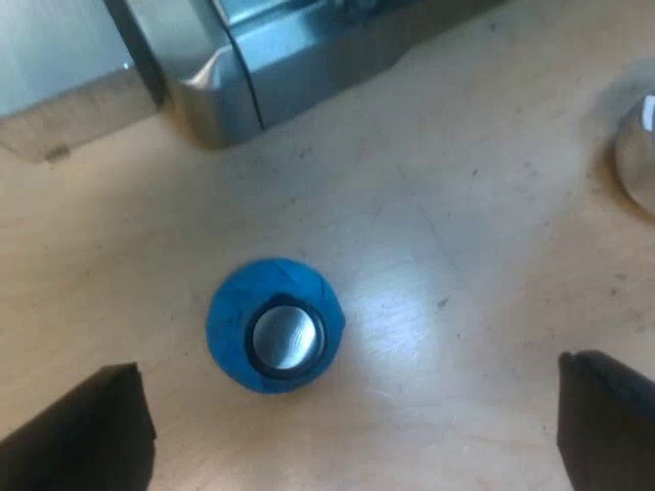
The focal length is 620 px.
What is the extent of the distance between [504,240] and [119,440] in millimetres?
189

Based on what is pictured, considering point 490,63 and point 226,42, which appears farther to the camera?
point 490,63

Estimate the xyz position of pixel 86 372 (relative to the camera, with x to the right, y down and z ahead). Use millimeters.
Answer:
(-92, 41, 231)

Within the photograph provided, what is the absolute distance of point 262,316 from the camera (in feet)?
0.712

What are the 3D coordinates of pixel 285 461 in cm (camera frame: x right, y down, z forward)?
(-1.9, 7.7, 23.8)

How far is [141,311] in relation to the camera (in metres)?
0.235

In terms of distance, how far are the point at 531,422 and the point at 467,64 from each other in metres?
0.150

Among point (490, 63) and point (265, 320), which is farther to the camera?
point (490, 63)

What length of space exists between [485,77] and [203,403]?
17.5 cm

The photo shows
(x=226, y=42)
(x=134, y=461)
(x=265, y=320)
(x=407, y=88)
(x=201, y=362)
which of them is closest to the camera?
(x=134, y=461)

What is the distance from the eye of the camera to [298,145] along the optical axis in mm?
248

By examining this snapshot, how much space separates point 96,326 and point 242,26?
4.75 inches

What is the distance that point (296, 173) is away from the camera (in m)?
0.247

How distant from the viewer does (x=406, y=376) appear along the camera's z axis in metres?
0.247

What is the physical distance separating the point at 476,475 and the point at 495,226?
0.100 meters

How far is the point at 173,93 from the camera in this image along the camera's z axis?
20.4 centimetres

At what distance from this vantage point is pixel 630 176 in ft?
0.803

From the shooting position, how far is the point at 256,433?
0.238 m

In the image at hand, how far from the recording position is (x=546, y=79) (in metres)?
0.265

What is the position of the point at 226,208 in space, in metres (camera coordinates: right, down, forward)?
(-0.043, -0.021, 0.242)

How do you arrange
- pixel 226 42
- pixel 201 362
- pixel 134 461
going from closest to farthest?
pixel 134 461
pixel 226 42
pixel 201 362

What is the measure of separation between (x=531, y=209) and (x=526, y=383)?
7.2 cm

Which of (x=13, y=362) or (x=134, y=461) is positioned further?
(x=13, y=362)
